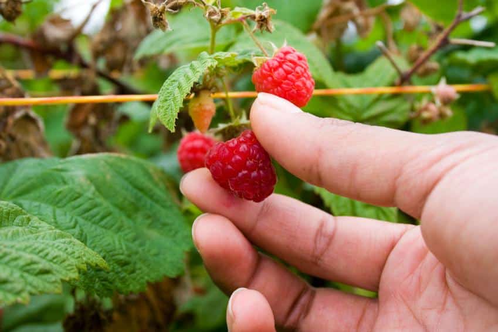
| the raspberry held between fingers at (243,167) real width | 2 cm |
